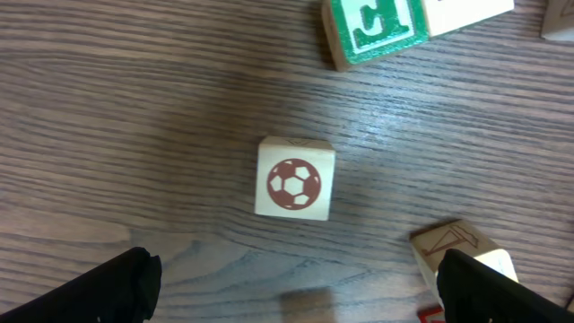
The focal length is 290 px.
Calculate the end-effector-frame translation, excluding approach, that aligns the gripper with the green-bordered cube located at (375, 27). Use inches. right: 1.2, then up: 2.8
The green-bordered cube located at (375, 27) — how far ahead of the fingertips along the approach axis, in inches? 1.6
